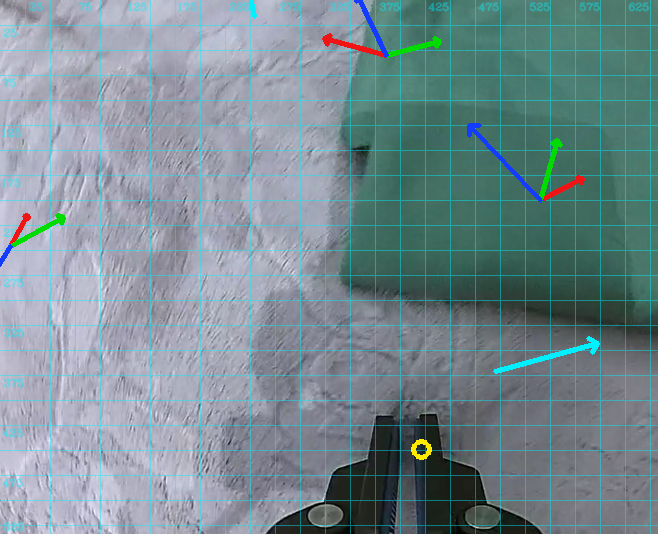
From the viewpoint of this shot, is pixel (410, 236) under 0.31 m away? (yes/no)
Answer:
yes
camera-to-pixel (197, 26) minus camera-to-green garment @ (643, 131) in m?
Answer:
approximately 0.051 m
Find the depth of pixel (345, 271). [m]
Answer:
approximately 0.154 m
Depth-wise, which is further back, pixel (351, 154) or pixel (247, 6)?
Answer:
pixel (247, 6)
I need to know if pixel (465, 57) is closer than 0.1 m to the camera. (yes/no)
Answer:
no
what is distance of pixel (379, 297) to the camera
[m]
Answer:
approximately 0.154 m
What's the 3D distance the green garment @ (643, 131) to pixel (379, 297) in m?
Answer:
approximately 0.128 m
